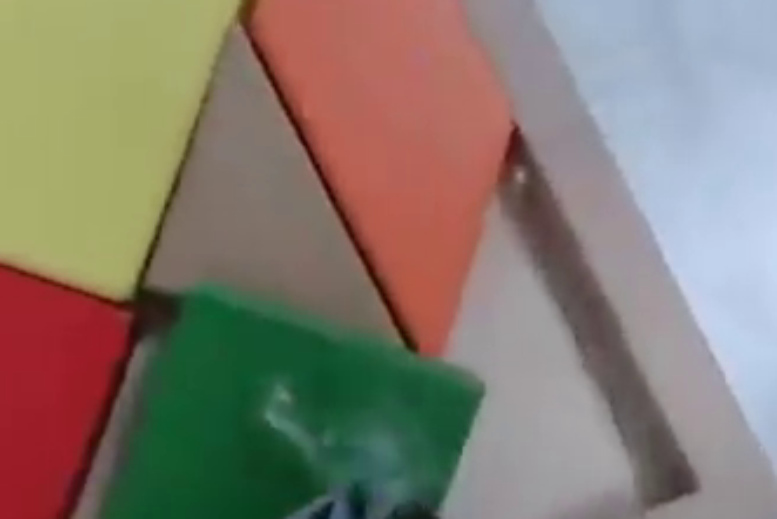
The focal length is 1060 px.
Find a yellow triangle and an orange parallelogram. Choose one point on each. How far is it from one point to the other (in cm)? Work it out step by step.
Yellow triangle: at (5, 62), depth ≈ 12.3 cm
Orange parallelogram: at (381, 78), depth ≈ 12.8 cm
Offset in the image plane ≈ 4.3 cm
Depth offset = 12.8 - 12.3 = 0.5 cm
Distance = √(offset in the image plane² + depth offset²) = √(4.3² + 0.5²) = 4.3 cm
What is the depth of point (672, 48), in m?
0.147
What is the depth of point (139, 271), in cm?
12.2
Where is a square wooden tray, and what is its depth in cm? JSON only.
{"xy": [613, 360], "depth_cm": 13.5}
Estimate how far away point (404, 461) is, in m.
0.123
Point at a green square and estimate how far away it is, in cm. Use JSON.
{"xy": [273, 440], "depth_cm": 12.2}
